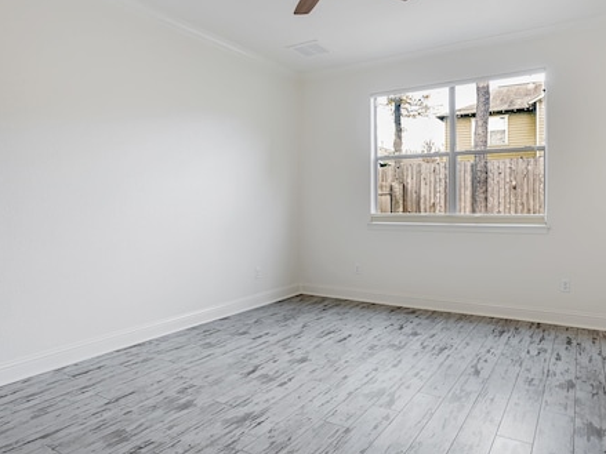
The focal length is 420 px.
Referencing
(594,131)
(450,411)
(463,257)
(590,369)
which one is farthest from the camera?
(463,257)

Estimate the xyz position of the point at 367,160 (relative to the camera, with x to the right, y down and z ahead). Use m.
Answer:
(0.76, -0.78, 4.86)

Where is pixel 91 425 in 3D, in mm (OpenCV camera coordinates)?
(-1078, 1017, 2258)

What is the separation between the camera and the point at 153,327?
12.1 feet

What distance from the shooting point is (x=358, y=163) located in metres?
4.92

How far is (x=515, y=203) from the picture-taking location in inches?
161

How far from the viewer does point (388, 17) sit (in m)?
3.57

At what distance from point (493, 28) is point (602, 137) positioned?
1376mm

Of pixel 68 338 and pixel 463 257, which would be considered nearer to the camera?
pixel 68 338

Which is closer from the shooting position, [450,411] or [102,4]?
[450,411]

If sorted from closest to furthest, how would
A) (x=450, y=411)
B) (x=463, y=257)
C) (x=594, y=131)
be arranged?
(x=450, y=411), (x=594, y=131), (x=463, y=257)

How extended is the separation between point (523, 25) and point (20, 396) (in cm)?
476

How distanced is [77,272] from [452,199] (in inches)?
139

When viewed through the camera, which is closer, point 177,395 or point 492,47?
point 177,395

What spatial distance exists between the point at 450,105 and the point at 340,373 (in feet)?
10.1

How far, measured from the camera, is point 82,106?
10.4 feet

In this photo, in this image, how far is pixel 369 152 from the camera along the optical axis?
4851mm

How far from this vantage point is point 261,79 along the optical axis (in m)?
4.78

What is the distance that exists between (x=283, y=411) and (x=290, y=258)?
2.99m

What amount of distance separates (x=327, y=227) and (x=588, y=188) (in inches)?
108

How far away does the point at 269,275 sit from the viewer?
496 centimetres

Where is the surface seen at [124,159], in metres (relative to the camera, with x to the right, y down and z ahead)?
(-1.42, -0.55, 3.45)

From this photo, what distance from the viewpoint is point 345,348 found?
3.35 m
